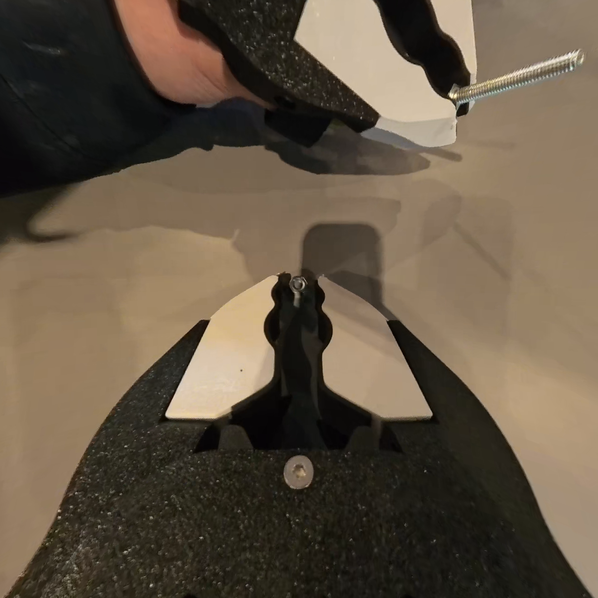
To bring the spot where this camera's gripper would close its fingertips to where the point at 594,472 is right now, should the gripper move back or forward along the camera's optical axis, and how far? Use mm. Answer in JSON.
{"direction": "back", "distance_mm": 18}

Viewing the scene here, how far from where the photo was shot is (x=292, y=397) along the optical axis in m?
0.135

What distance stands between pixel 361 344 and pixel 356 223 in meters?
0.097

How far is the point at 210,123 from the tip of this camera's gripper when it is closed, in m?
0.129

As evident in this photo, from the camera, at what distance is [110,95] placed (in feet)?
0.407

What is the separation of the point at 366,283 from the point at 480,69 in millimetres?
181

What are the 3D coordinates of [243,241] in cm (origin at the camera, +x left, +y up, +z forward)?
(3.4, 3.5, 15.4)

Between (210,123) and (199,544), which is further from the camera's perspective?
(210,123)

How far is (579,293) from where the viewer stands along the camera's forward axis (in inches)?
5.70

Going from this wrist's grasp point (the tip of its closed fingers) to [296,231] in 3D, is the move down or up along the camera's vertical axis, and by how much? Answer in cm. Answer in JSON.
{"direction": "up", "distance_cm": 3.1}

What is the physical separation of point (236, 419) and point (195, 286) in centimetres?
10.3

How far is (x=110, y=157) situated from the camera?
159 millimetres

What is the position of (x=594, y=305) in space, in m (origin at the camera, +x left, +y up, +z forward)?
(-0.168, -0.004, 0.143)

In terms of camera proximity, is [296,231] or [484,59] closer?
[296,231]

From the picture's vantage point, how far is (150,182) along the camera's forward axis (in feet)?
0.532

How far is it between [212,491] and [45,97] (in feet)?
0.594

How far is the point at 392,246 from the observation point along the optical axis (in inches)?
5.99

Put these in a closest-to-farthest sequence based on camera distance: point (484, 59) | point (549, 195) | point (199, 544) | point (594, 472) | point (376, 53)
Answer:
point (199, 544) < point (376, 53) < point (594, 472) < point (549, 195) < point (484, 59)

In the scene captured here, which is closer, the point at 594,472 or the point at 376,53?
the point at 376,53

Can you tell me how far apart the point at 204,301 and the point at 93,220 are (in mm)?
90

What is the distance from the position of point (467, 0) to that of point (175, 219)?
0.168 meters

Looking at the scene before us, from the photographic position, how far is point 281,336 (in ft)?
0.465

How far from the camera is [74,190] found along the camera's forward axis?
0.531 feet

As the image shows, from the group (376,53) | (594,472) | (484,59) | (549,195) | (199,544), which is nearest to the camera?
(199,544)

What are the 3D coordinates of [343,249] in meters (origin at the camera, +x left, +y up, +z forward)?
(-0.027, 0.030, 0.152)

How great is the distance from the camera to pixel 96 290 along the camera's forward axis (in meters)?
0.148

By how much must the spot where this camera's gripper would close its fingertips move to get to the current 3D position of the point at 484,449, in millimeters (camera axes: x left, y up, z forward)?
(-41, -43, -87)
